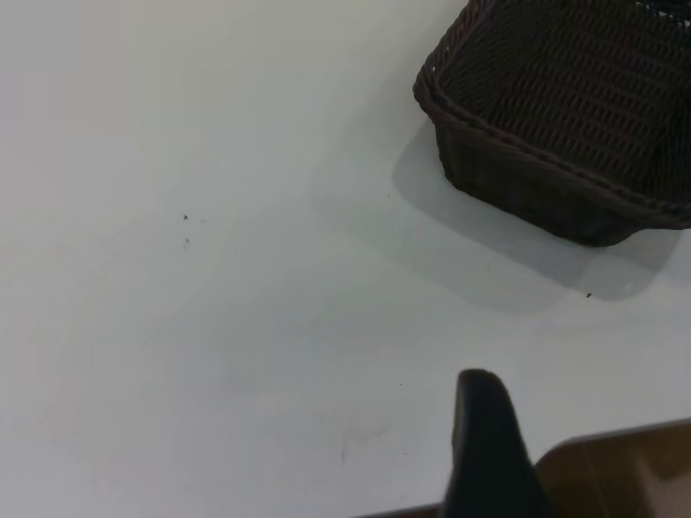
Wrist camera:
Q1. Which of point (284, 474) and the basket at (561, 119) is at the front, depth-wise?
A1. point (284, 474)

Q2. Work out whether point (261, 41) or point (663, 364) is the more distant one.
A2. point (261, 41)

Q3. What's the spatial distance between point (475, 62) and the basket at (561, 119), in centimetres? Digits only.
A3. 9.2

